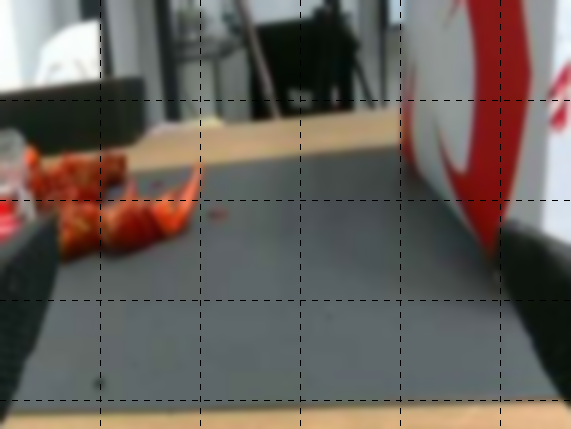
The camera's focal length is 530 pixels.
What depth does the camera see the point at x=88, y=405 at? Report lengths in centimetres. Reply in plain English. 22.1 cm, roughly.
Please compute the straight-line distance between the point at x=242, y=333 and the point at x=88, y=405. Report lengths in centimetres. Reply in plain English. Straight line: 7.9 cm.
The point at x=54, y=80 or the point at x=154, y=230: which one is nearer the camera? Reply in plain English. It looks like the point at x=154, y=230 is nearer.
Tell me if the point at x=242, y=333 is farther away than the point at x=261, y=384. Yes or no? yes
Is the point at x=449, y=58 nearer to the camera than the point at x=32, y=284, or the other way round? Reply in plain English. Looks like the point at x=32, y=284.
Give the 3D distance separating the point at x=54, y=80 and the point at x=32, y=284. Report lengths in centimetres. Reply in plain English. 76.9 cm or so.
